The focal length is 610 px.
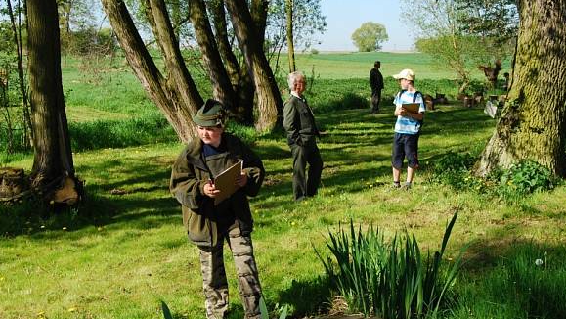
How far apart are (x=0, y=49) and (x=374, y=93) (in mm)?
12946

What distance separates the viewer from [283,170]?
12957 millimetres

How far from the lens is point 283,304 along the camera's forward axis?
5190 mm

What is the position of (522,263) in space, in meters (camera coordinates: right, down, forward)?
(1.71, 0.74, 4.35)

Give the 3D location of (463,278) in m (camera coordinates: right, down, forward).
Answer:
(1.51, 0.99, 5.11)

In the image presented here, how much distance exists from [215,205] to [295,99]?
4440 millimetres

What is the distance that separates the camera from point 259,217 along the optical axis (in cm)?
897

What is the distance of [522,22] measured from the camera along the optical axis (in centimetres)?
837

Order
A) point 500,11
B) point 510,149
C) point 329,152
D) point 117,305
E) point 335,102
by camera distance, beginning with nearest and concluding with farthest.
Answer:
1. point 117,305
2. point 510,149
3. point 329,152
4. point 335,102
5. point 500,11

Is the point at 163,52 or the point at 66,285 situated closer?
the point at 66,285

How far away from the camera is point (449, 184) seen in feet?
29.8

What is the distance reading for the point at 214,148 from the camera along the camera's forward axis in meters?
4.85

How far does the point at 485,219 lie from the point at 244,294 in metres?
3.63

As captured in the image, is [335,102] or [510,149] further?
[335,102]

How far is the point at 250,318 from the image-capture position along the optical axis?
4.83 metres

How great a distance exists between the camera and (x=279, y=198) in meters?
10.3

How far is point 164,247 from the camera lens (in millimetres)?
7994

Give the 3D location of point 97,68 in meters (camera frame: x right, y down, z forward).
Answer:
(-6.42, -3.16, 21.28)

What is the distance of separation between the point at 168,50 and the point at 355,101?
17.1 meters

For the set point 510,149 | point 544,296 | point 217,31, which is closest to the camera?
point 544,296

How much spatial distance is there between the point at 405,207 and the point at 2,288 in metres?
5.04

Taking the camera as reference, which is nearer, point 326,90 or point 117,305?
point 117,305

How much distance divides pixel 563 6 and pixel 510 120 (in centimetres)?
163
